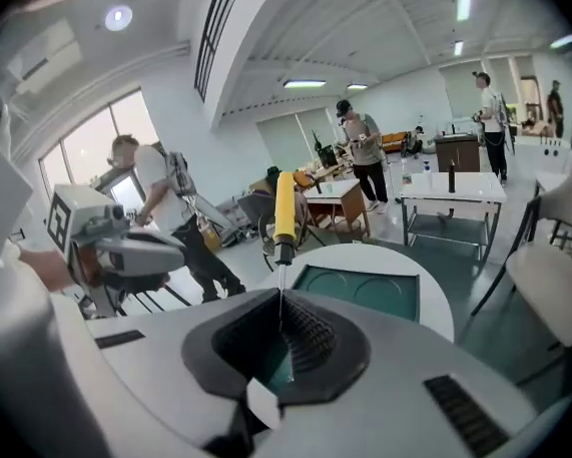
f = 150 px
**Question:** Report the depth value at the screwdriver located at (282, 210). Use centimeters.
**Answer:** Looks like 13.4 cm.

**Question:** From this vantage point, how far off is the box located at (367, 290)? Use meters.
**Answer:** About 0.253 m.

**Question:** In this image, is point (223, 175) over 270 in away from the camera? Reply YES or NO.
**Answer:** NO.

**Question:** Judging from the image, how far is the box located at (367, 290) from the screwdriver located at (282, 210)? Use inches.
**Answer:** About 9.2 in.

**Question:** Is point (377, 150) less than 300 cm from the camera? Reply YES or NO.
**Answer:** YES.

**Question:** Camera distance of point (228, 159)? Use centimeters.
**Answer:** Estimated at 327.2 cm.

